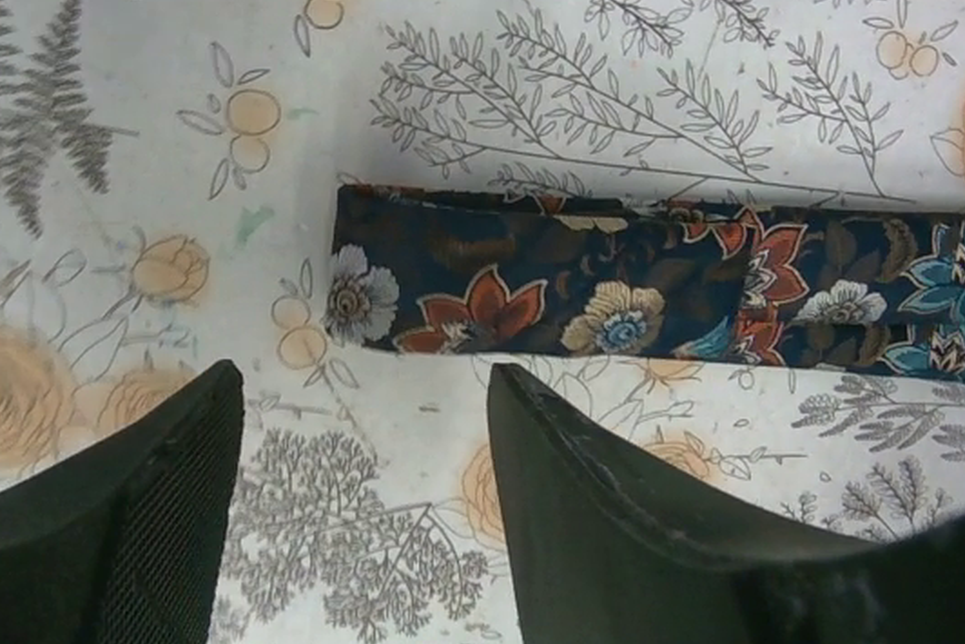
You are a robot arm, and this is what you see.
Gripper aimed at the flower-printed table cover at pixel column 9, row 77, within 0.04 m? no
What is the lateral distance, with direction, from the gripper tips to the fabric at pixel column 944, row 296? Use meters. right: 0.156 m
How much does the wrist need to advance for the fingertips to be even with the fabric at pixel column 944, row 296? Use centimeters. 5.2 cm
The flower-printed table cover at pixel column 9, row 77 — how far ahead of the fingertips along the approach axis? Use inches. 2.8 in
